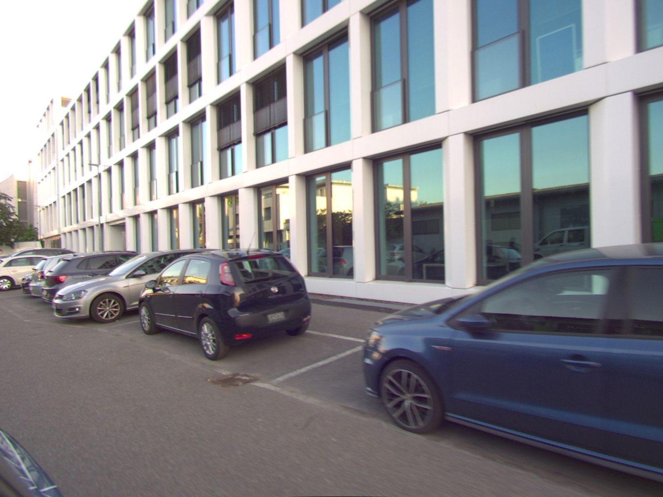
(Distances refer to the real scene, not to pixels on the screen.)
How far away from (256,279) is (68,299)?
18.2 feet

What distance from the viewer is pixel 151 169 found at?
22309mm

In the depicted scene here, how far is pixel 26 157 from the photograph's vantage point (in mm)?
73807

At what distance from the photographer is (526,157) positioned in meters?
7.21

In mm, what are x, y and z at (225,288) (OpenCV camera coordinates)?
(-1441, 523, 5660)

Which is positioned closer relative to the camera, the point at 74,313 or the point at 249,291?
the point at 249,291

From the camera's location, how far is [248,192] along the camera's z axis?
13972 millimetres

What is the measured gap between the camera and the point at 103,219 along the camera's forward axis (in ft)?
92.1

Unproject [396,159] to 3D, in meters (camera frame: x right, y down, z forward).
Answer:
(1.52, -2.01, 9.53)

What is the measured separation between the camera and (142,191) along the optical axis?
2218cm

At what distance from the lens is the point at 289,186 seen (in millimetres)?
11913

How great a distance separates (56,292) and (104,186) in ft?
71.0

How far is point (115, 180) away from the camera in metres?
26.2

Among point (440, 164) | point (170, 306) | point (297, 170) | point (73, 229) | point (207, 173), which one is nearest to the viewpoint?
point (170, 306)

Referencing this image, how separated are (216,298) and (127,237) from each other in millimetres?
21158

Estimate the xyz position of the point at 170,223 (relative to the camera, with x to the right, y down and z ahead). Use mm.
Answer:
(-7762, -1184, 20142)

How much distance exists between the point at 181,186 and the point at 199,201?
1.47 metres

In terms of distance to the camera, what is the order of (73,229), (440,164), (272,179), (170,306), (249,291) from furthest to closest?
(73,229), (272,179), (440,164), (170,306), (249,291)

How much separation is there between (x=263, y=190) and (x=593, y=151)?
980 cm

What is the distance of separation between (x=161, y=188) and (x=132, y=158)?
19.1 feet

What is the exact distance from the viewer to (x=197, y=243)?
1828 cm

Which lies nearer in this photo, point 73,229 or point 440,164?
point 440,164

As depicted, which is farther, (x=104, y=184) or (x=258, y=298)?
(x=104, y=184)
